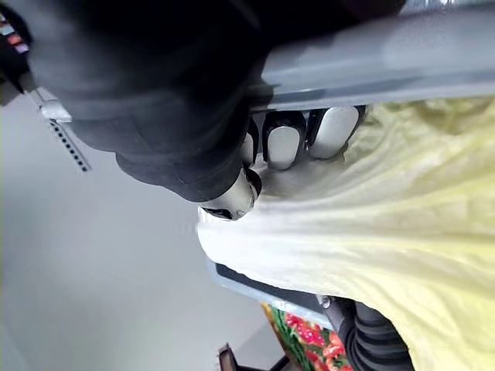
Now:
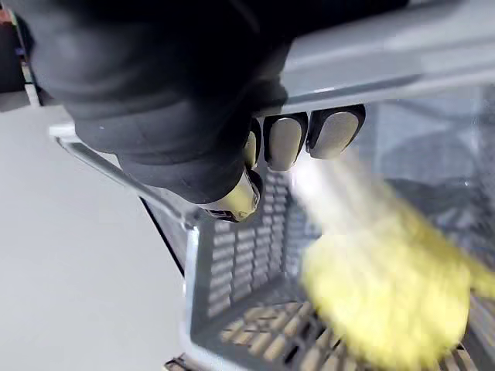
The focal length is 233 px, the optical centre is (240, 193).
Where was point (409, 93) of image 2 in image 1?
on the gripper
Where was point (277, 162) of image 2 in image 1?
on the gripper
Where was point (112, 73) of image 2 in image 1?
on the gripper
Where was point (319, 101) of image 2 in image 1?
on the gripper
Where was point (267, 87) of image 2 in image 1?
on the gripper
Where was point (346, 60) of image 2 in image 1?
moved
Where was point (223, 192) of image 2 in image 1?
on the gripper
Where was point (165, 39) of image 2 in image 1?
on the gripper
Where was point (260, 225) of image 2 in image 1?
hidden
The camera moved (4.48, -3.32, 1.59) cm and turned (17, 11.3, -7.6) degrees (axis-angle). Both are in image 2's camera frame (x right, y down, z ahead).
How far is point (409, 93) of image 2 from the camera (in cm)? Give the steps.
Same point in image 1: it moves with the camera, so can't triangulate
Estimated depth ≈ 7.0 cm
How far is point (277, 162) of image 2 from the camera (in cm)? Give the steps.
Same point in image 1: it moves with the camera, so can't triangulate
Estimated depth ≈ 9.7 cm
